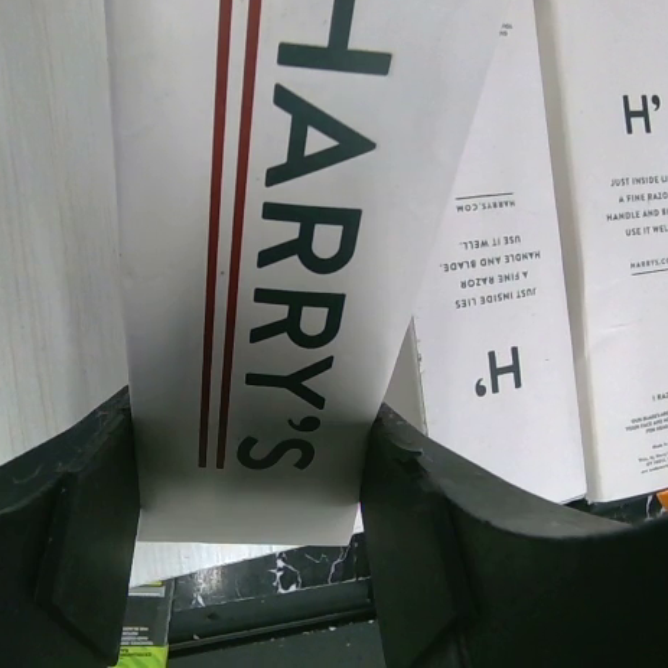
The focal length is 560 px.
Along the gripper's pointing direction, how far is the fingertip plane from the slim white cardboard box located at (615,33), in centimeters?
9.9 centimeters or so.
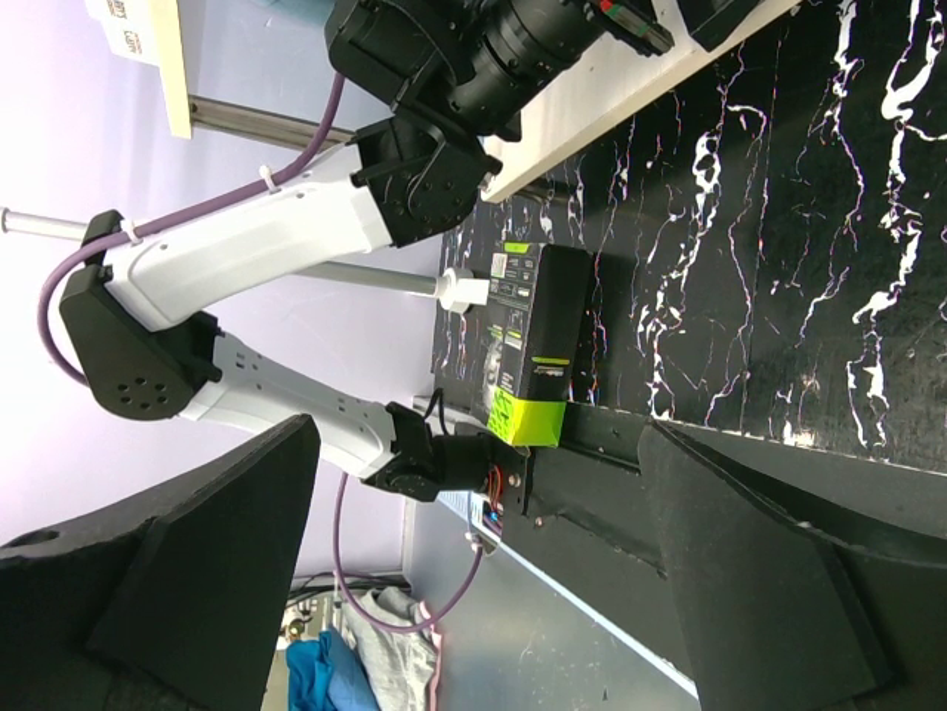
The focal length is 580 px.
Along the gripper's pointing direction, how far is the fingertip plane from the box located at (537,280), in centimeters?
29.2 centimeters or so.
